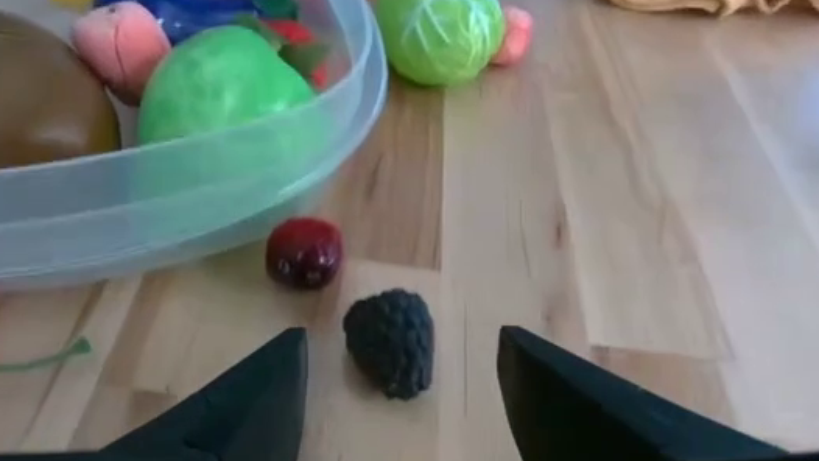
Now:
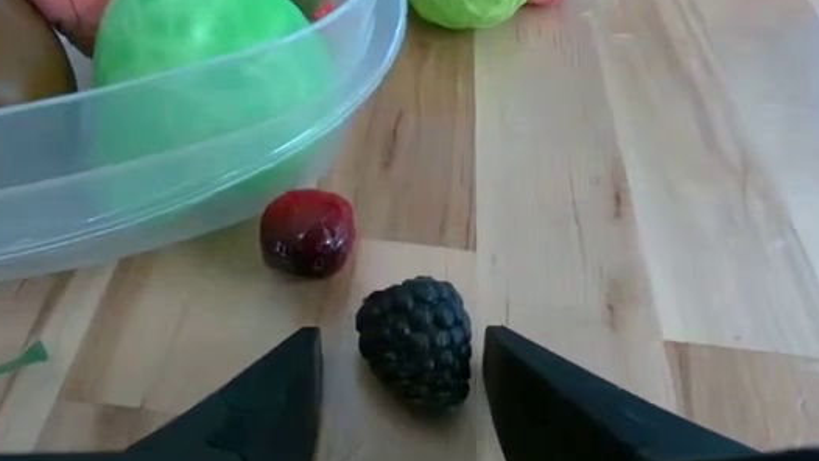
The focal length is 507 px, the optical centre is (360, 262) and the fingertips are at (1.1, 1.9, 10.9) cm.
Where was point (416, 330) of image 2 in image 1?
[391, 331]
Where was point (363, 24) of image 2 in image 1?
[354, 92]
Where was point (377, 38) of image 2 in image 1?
[364, 101]
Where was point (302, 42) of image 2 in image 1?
[309, 111]
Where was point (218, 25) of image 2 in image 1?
[245, 93]
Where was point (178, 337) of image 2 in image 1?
[196, 335]
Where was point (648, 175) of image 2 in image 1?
[584, 212]
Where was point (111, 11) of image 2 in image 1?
[157, 76]
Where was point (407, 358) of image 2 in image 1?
[383, 353]
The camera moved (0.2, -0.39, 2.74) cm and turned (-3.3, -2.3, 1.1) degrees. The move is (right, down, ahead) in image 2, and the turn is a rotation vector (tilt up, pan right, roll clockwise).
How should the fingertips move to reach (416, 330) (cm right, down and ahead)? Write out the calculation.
Same point in image 1: (391, 331)
Lens distortion: small
With the camera's turn undone = (391, 331) rotated by (3.3, 2.3, -1.1) degrees = (412, 301)
Parallax in y = 301 - 330 = -29 px
Pixels from centre = 301 - 262 = 39 px
Depth = (focal length * move down - pixels from centre * move ahead) / parallax = (507 * (-0.39) - 39 * 2.74) / (-29) = (-197.73 - 106.86) / (-29) = -304.59 / (-29) = 10.5 cm
Right of the camera = (x - centre x) * depth / focal length = (416 - 360) * 10.5 / 507 = 1.2 cm
Down from the camera = (y - centre y) * depth / focal length = (330 - 262) * 10.5 / 507 = 1.4 cm
Offset = (right, down, depth) - fingertips = (1.2, 1.4, 10.5) - (1.1, 1.9, 10.9) = (0.1, -0.5, -0.4) cm
Between the fingers? yes
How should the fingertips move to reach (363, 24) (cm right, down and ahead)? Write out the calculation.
Same point in image 1: (354, 92)
Lens distortion: small
With the camera's turn undone = (354, 92) rotated by (3.3, 2.3, -1.1) degrees = (371, 59)
Parallax in y = 59 - 24 = 35 px
Pixels from centre = 59 - 262 = -203 px
Depth = (focal length * move down - pixels from centre * move ahead) / parallax = (507 * (-0.39) - (-203) * 2.74) / 35 = (-197.73 - (-556.22)) / 35 = 358.49 / 35 = 10.2 cm
Right of the camera = (x - centre x) * depth / focal length = (363 - 360) * 10.2 / 507 = 0.1 cm
Down from the camera = (y - centre y) * depth / focal length = (24 - 262) * 10.2 / 507 = -4.8 cm
Offset = (right, down, depth) - fingertips = (0.1, -4.8, 10.2) - (1.1, 1.9, 10.9) = (-1.0, -6.7, -0.7) cm
Between the fingers? no
